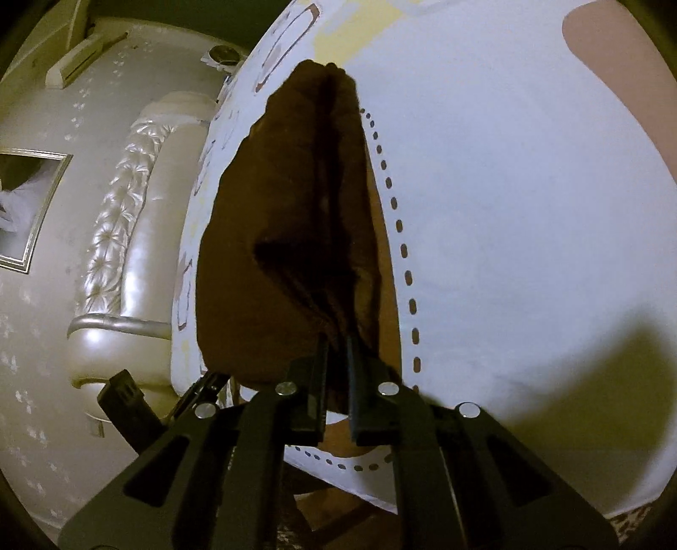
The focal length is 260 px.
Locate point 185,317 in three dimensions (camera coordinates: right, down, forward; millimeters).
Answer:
(-434, 124, 639)

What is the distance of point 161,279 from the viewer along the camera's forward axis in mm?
928

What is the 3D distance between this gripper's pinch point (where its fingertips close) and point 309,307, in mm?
25

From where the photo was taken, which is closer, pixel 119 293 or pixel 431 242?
pixel 431 242

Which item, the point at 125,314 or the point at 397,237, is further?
the point at 125,314

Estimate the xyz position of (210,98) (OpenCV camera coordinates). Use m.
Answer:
(-0.915, -1.236, 1.369)

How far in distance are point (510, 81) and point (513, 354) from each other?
0.122 m

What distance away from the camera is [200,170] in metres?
1.008

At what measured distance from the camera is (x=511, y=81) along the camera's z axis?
7.8cm

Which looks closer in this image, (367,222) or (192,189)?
(367,222)

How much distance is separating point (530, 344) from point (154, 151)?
5.460ft

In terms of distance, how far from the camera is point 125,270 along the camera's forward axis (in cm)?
86.2

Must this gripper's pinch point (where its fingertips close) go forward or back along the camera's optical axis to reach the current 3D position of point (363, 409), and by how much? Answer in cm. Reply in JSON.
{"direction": "back", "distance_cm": 5.8}

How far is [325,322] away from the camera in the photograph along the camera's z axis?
0.125 metres

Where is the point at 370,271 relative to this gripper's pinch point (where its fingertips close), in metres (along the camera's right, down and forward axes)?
(0.014, -0.037, -0.003)

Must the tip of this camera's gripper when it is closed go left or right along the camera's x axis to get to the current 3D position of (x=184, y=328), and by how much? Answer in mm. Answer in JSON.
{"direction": "left", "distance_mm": 442}

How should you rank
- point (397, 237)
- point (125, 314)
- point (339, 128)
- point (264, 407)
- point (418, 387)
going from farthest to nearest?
point (125, 314), point (339, 128), point (397, 237), point (418, 387), point (264, 407)

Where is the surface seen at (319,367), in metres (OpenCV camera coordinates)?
(-0.007, 0.035, 0.092)

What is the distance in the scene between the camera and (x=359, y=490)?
0.109 meters

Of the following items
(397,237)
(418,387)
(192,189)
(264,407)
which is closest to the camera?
(264,407)

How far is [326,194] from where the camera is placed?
0.452 ft

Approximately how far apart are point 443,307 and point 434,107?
10.5cm

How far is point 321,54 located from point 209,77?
7.470 ft

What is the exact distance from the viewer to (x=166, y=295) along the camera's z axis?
92.2 centimetres

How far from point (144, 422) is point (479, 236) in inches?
11.64

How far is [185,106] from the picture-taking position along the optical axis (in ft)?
3.991

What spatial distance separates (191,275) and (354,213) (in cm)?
65.1
